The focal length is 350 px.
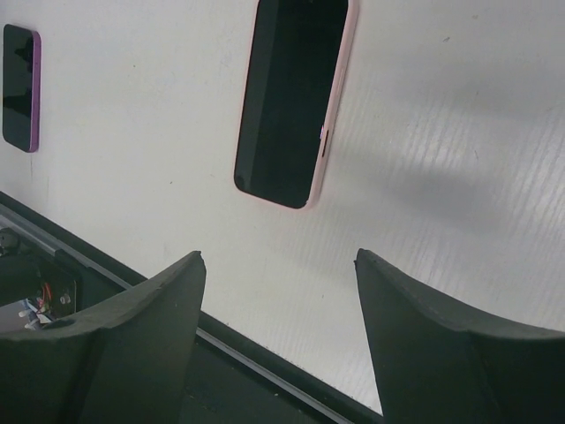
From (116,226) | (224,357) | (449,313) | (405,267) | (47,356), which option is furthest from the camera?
(116,226)

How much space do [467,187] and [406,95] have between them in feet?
0.22

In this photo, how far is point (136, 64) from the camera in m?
0.33

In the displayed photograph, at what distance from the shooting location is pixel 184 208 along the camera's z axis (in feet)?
1.07

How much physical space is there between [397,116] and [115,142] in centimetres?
28.9

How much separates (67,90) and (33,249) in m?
0.23

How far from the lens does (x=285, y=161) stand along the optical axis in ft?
0.82

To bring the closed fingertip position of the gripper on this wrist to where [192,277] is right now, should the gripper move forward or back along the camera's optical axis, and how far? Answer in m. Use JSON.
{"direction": "back", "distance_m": 0.022}

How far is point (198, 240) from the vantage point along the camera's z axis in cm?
32.3

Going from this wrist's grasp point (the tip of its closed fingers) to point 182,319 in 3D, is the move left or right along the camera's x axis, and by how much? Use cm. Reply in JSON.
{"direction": "left", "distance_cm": 3.3}

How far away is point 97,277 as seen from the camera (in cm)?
41.6

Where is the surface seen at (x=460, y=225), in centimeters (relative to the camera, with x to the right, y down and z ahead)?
(10.8, 0.5, 21.0)

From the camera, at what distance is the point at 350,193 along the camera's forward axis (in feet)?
0.79

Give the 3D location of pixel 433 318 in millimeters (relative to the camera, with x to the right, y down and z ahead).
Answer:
(33, 23, 77)

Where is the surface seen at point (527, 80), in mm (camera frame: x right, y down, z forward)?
(130, -73, 182)

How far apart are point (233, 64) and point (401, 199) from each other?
0.17m

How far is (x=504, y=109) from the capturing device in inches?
7.45

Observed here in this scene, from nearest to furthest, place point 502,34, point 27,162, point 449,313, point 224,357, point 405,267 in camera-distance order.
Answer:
1. point 449,313
2. point 502,34
3. point 405,267
4. point 224,357
5. point 27,162

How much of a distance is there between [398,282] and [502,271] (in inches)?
5.46

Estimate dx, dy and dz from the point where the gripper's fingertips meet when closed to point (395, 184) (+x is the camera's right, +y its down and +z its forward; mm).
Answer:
(75, -39, 75)

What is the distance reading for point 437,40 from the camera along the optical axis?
7.86 inches

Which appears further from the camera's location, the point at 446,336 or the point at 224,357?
the point at 224,357

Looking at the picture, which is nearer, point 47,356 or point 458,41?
point 47,356

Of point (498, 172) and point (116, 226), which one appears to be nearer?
point (498, 172)

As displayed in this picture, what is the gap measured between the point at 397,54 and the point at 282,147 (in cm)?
9.6

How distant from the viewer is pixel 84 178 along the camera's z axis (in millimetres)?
401

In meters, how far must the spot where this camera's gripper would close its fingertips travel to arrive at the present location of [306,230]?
0.12
